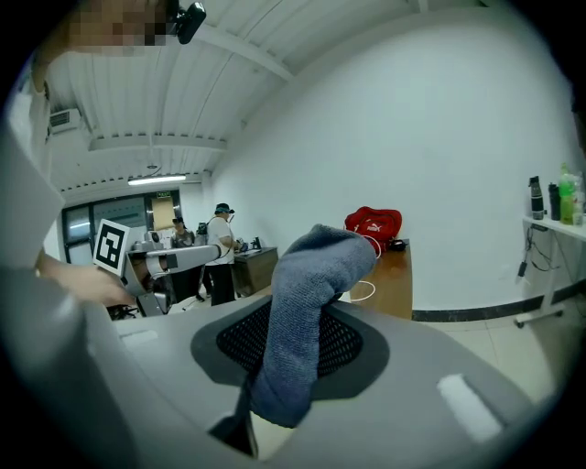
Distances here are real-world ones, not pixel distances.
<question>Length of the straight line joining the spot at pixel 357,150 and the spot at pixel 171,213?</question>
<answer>436 cm</answer>
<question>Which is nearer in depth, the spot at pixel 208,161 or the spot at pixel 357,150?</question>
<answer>the spot at pixel 357,150</answer>
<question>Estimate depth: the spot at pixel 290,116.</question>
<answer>130 cm</answer>
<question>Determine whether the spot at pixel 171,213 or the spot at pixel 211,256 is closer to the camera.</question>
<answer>the spot at pixel 211,256</answer>
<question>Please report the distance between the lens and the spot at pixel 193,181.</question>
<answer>327 cm</answer>
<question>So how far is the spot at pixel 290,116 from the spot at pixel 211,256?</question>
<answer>172 cm</answer>
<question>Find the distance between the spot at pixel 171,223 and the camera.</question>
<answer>304 cm</answer>
